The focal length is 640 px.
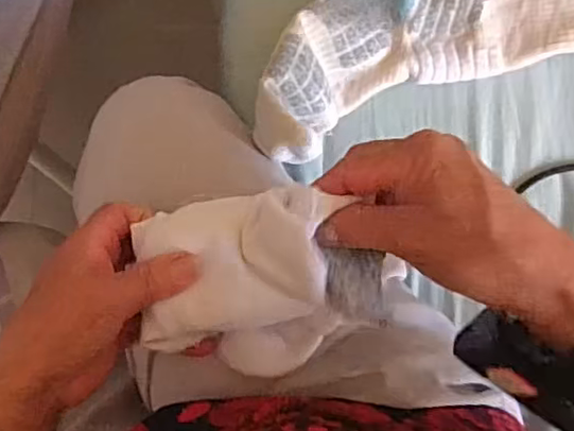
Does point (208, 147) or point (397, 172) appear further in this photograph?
point (208, 147)

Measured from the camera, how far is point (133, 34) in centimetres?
94.8

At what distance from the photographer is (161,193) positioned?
43.4cm

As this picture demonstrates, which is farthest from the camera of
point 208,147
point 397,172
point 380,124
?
point 380,124

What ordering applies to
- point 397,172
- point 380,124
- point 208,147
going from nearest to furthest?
1. point 397,172
2. point 208,147
3. point 380,124

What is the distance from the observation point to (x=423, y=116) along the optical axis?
1.616 ft

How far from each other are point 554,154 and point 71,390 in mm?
374

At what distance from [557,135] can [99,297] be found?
354 millimetres

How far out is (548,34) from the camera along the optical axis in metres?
0.485

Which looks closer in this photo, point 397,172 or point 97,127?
point 397,172

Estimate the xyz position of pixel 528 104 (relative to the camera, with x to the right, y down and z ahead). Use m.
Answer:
(0.172, -0.082, 0.501)

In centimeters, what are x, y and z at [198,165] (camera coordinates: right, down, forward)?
(-6.2, -3.5, 43.4)

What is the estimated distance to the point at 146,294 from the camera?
0.340 m

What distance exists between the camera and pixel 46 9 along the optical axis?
49.7cm

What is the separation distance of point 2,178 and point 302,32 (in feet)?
0.902

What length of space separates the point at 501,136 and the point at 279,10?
187 millimetres

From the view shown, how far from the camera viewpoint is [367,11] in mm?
474

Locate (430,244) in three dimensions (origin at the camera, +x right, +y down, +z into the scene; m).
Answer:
(0.064, 0.013, 0.315)

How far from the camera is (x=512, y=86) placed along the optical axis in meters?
0.499

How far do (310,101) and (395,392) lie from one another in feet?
0.625

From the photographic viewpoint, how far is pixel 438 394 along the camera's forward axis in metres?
0.390
